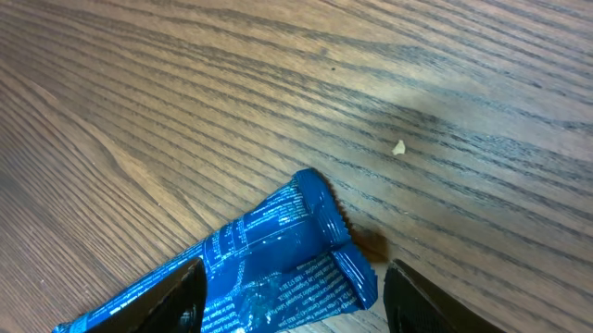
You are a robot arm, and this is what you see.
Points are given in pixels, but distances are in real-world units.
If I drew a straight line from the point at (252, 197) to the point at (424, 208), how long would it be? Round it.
8 centimetres
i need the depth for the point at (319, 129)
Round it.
14 centimetres
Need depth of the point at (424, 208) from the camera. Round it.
13 centimetres
